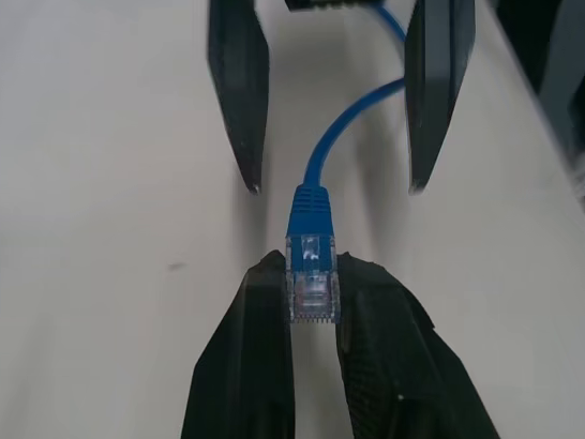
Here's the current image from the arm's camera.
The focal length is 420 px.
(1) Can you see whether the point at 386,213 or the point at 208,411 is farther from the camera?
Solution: The point at 386,213.
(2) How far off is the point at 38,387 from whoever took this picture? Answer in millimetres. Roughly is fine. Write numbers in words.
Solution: One hundred forty-eight millimetres.
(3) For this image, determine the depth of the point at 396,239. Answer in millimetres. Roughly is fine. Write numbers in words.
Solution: One hundred sixty-six millimetres.
